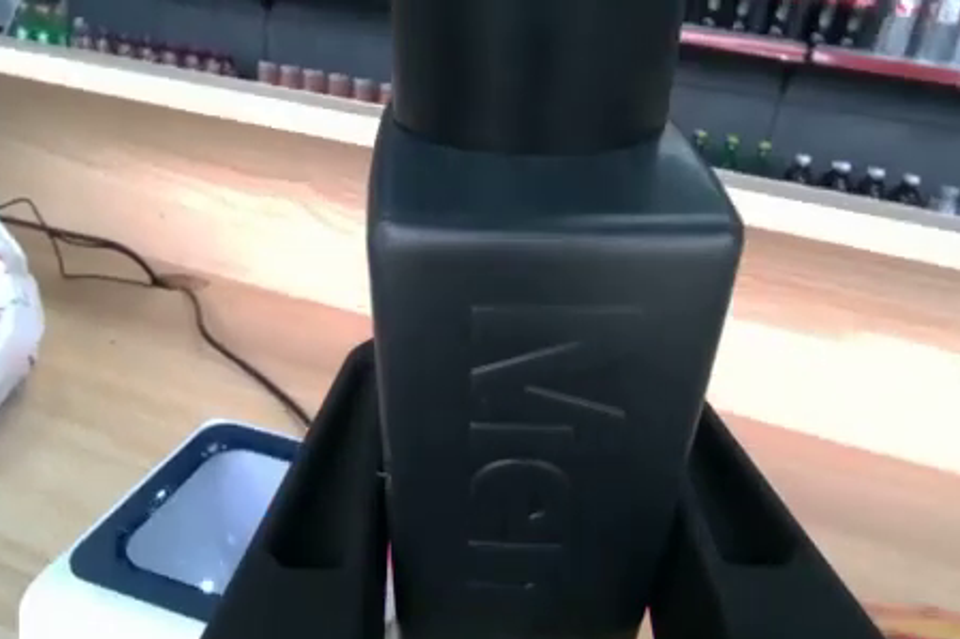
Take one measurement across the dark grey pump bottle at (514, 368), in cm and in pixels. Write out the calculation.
Actual size ≈ 3.3 cm
Edge pixels: (379, 368), (708, 368)
Size in pixels = 708 − 379 = 329 px
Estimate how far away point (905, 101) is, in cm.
161.0
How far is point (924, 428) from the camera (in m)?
0.496
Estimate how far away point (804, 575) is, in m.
0.078
